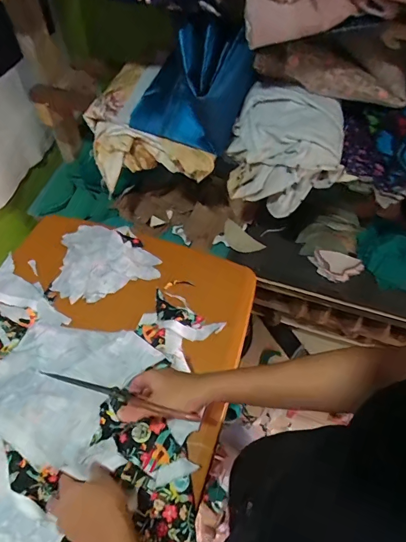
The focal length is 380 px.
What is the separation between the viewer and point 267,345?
1.357m

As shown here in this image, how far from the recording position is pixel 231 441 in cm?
122.3

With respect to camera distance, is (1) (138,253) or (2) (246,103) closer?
(2) (246,103)

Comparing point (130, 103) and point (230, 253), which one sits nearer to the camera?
point (130, 103)

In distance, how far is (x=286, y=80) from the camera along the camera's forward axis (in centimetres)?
63.6

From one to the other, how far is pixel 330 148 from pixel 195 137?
0.751 feet

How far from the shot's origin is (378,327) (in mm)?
990

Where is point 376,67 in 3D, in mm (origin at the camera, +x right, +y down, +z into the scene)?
(278, -327, 606)

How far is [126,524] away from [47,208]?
784mm

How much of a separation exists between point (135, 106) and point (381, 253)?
60.3 cm

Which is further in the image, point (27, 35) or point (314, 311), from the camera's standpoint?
point (314, 311)

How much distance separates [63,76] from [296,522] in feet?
3.195

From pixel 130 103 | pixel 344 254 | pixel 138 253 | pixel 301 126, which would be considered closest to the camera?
pixel 301 126

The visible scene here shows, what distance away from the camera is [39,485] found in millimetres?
505

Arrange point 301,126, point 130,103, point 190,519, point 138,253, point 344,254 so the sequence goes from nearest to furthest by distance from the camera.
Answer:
point 190,519
point 301,126
point 130,103
point 138,253
point 344,254

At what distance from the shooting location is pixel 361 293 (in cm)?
82.7

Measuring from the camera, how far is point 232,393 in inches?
17.56

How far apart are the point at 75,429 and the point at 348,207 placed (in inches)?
30.09

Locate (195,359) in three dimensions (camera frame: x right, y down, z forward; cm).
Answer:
(-1.6, 18.3, 77.6)

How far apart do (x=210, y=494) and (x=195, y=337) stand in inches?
29.50

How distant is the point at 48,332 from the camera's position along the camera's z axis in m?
0.600

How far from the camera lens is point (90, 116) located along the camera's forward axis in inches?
27.22

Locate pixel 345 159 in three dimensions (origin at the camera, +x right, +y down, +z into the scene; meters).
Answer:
(0.243, -0.190, 0.645)
